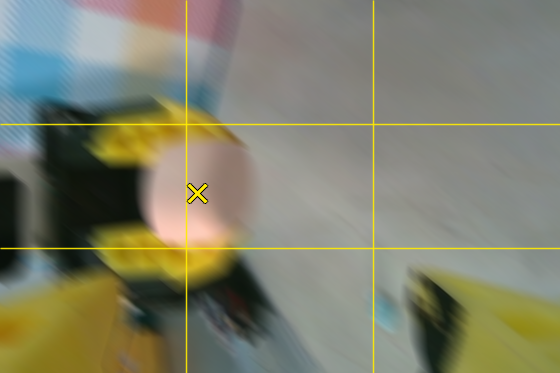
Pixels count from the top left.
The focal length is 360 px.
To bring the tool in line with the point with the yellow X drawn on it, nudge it left.
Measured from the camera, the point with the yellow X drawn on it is 126 mm away.
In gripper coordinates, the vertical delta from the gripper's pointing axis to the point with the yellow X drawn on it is 4 mm up.
